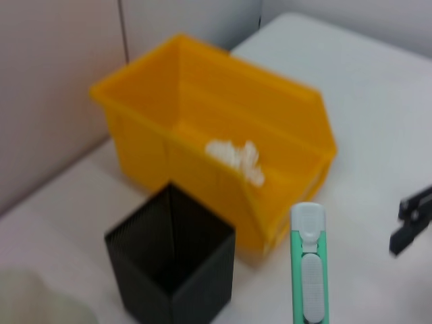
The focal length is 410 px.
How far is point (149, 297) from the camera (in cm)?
29.7
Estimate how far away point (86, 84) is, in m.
0.460
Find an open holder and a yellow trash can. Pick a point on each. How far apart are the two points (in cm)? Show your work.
Open holder: at (172, 262), depth ≈ 40.0 cm
Yellow trash can: at (223, 135), depth ≈ 49.7 cm
Gap in the image plane ≈ 14.0 cm
Depth gap = 49.7 − 40.0 = 9.7 cm
Distance = √(gap in the image plane² + depth gap²) = √(14.0² + 9.7²) = 17.0 cm
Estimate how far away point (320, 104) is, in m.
0.402
